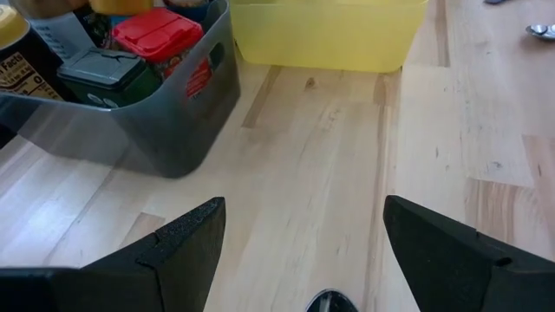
1. how far in front of the tool tip is the tray seen at (329,35), along the approach
Answer in a sentence.
Along the gripper's pointing direction, the tray seen at (329,35) lies ahead of the fingertips by 175 millimeters.
2. How far does the TCP still need to travel forward to reach the level of the bin seen at (148,130)? Answer in a sentence.
Depth-wise, along the approach, the bin seen at (148,130) lies in front of the fingers by 75 millimeters.
3. With a tolerance of 30 millimeters, is the gripper pointed at the tray seen at (329,35)?
No
4. The bin seen at (148,130), left of the hand or right of it? Answer in a sentence.
To bring the tool in line with the bin seen at (148,130), nudge it left.
